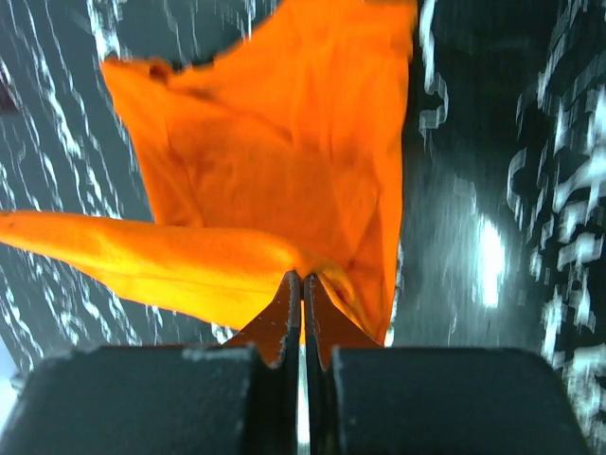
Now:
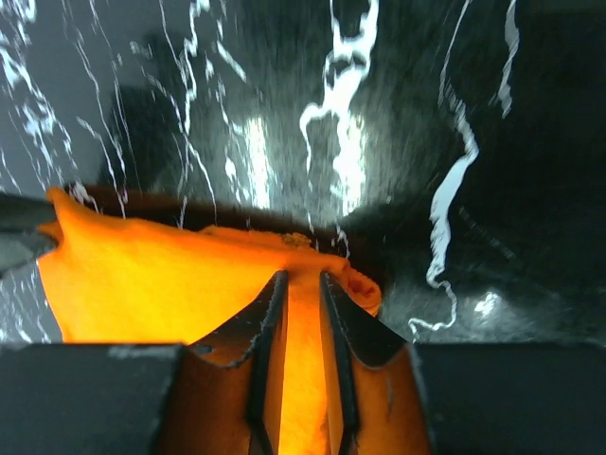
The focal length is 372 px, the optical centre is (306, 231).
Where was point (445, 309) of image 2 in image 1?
[440, 102]
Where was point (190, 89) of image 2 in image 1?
[251, 9]
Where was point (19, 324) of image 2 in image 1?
[86, 296]
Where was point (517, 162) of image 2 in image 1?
out of view
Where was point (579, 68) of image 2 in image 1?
out of view
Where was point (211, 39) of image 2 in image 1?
out of view
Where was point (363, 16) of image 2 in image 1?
out of view
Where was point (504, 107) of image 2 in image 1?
out of view
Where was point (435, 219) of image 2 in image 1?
[422, 39]
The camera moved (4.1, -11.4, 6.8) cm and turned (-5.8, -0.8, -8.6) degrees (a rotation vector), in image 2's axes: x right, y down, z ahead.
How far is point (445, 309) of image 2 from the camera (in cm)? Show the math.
Same point in image 1: (440, 102)
Lens distortion: small
Without the rotation = (440, 102) rotated by (5.8, 0.8, 8.6) degrees = (473, 81)
Shift in y = 81 - 309 = -228 px
Pixels from centre = 81 - 231 = -150 px
Depth = (focal length * move down - pixels from centre * move ahead) / shift = (372 * (-11.4) - (-150) * 6.8) / (-228) = (-4240.8 - (-1020)) / (-228) = -3220.8 / (-228) = 14.1 cm
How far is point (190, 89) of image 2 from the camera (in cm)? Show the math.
Same point in image 1: (251, 9)
Lens distortion: small
Without the rotation = (251, 9) rotated by (5.8, 0.8, 8.6) degrees = (292, -51)
Shift in y = -51 - 89 = -140 px
Pixels from centre = -51 - 231 = -282 px
Depth = (focal length * move down - pixels from centre * move ahead) / shift = (372 * (-11.4) - (-282) * 6.8) / (-140) = (-4240.8 - (-1917.6)) / (-140) = -2323.2 / (-140) = 16.6 cm
